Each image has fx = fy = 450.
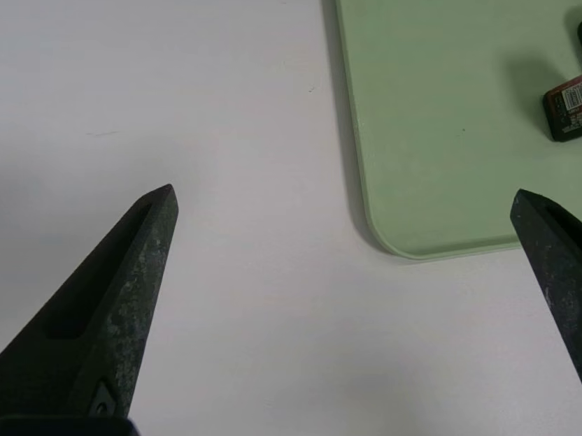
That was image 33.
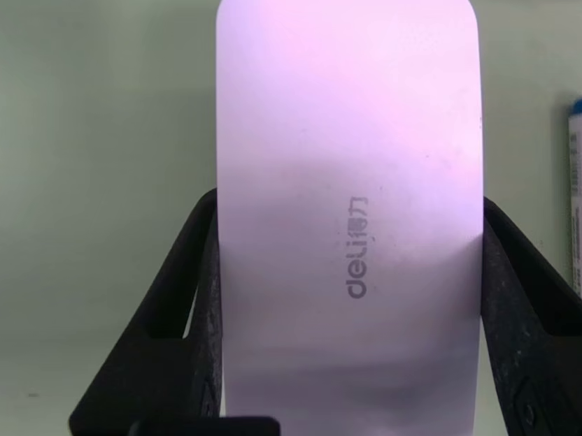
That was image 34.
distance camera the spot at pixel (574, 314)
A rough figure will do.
approximately 9 cm
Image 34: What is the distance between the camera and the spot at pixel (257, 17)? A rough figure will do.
approximately 11 cm
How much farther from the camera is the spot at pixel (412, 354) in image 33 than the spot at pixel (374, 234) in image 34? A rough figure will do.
17 cm
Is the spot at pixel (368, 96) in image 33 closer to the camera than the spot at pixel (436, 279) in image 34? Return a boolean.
false
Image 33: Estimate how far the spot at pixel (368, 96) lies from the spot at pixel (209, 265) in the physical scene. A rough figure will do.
approximately 15 cm
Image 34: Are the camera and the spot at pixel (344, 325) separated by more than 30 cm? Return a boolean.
false
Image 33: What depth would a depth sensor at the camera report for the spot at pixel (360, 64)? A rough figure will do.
approximately 30 cm
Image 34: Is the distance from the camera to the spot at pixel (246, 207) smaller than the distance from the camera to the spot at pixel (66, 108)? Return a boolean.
true
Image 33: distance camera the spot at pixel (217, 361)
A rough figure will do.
approximately 26 cm
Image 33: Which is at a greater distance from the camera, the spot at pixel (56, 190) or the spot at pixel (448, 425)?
the spot at pixel (448, 425)
